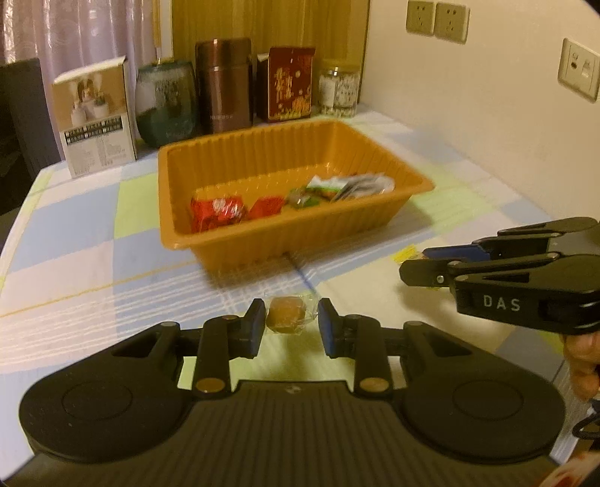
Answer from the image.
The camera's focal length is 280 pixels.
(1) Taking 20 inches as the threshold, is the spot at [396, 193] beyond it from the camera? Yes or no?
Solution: No
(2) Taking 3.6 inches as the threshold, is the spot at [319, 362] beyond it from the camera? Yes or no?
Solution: Yes
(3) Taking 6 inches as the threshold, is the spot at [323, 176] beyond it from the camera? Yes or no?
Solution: Yes
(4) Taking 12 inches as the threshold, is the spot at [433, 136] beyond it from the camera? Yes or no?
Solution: Yes
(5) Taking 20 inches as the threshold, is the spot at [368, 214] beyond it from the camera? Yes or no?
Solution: No
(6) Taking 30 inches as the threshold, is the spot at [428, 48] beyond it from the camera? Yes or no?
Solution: No
